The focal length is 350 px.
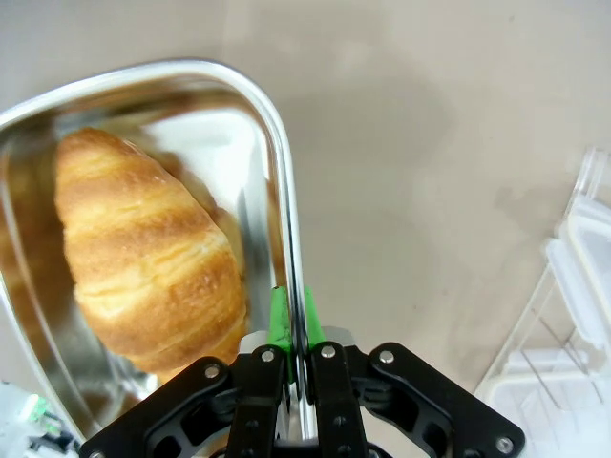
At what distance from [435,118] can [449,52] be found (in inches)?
1.76

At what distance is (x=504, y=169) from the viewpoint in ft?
0.696

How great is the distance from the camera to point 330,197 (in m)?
0.223

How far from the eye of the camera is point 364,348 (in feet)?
0.892

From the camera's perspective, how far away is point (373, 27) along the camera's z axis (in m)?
0.181

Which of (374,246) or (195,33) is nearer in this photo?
(195,33)

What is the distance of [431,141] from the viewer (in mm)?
207

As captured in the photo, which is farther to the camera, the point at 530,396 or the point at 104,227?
the point at 530,396

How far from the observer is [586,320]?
123 mm

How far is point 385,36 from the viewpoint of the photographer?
18.3 cm

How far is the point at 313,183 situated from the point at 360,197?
0.032 metres

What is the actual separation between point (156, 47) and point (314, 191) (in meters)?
0.142

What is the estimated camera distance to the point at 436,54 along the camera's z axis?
185 mm

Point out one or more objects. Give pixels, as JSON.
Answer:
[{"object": "croissant-laden steel pan", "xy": [273, 128]}]

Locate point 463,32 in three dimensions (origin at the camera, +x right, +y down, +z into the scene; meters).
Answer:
(0.098, -0.129, 0.178)

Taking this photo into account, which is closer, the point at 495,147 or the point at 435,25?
the point at 435,25

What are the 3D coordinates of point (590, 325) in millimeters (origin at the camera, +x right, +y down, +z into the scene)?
(132, 42, 120)

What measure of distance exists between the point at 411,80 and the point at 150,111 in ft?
0.506
